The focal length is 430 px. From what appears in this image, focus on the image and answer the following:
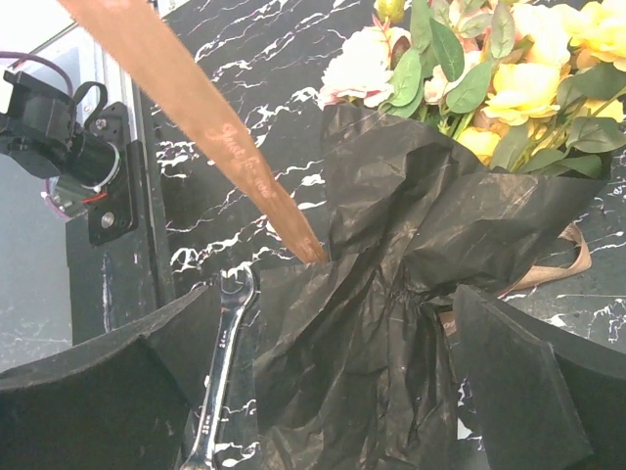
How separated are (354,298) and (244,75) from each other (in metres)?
0.33

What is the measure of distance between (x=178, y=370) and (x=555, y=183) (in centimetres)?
23.9

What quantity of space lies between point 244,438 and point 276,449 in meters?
0.08

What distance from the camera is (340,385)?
32.4cm

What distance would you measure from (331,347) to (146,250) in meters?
0.28

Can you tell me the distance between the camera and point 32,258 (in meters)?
0.58

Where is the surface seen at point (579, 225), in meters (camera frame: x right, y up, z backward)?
(0.212, 0.007, -0.322)

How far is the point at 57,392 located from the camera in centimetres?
6.9

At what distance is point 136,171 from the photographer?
55.2 centimetres

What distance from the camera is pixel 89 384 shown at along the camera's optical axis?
0.08 m

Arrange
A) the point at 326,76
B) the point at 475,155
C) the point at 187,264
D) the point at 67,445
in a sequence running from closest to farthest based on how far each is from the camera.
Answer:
the point at 67,445
the point at 475,155
the point at 326,76
the point at 187,264

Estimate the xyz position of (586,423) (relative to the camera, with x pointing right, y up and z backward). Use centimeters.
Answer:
(4.7, -3.2, -6.9)

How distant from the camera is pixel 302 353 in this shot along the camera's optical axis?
0.32 metres

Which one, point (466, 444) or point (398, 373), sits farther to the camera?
point (466, 444)

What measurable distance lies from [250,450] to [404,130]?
12.16 inches

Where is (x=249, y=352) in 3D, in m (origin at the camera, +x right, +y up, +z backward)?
(-0.060, -0.113, -0.412)

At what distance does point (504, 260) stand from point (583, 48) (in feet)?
0.62

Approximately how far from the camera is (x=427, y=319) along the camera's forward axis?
27.6 centimetres

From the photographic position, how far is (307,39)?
1.630ft

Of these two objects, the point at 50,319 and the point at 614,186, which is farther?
the point at 50,319

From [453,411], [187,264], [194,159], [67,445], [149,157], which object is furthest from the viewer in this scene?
[149,157]

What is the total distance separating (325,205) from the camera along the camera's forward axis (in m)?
0.42

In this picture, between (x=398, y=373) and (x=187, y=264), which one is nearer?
(x=398, y=373)
